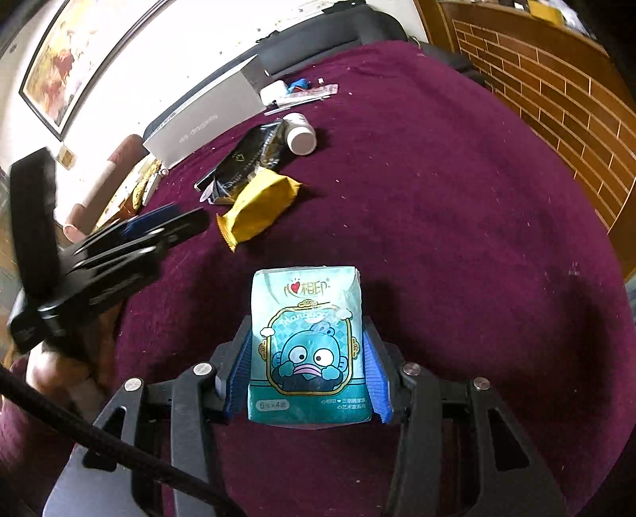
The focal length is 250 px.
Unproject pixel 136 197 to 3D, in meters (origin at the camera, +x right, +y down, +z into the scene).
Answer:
(-0.396, -0.152, 0.463)

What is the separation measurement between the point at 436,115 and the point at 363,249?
6.76 inches

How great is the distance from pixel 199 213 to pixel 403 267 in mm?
151

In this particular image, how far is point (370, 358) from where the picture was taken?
0.293 feet

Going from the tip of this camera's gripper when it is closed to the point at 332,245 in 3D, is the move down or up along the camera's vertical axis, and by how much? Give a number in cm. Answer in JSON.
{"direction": "up", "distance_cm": 4.8}

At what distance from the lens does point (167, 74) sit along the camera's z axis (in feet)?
3.72

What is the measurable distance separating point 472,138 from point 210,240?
0.28 m

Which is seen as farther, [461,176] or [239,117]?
[239,117]

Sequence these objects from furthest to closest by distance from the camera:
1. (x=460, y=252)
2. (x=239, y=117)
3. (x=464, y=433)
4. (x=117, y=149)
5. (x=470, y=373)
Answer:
(x=117, y=149) > (x=239, y=117) > (x=460, y=252) > (x=470, y=373) > (x=464, y=433)

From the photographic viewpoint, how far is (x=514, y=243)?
0.355 feet

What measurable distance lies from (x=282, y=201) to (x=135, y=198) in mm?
465

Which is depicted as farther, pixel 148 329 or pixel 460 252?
pixel 148 329

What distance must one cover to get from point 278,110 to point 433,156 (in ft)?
0.96

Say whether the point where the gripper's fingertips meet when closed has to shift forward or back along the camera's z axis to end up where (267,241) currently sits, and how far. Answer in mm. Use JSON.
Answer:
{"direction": "forward", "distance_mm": 77}

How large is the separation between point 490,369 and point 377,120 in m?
0.25

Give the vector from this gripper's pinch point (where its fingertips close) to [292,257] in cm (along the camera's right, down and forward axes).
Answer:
(-1.1, -4.0, 5.6)

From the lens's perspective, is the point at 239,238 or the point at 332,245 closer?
the point at 332,245

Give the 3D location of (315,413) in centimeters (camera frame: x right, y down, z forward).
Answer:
(0.4, 6.3, 8.7)

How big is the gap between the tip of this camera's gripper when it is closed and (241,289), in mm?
84

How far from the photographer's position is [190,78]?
1197 millimetres

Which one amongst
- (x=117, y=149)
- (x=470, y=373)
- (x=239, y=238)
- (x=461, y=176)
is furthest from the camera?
(x=117, y=149)

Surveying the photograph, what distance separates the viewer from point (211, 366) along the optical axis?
0.07 m

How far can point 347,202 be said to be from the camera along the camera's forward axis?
0.19 meters

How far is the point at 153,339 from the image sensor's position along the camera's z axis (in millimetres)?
219

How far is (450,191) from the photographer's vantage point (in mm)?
147

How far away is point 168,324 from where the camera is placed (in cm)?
21.8

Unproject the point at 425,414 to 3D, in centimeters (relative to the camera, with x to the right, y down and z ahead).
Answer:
(3.3, 4.2, 5.3)
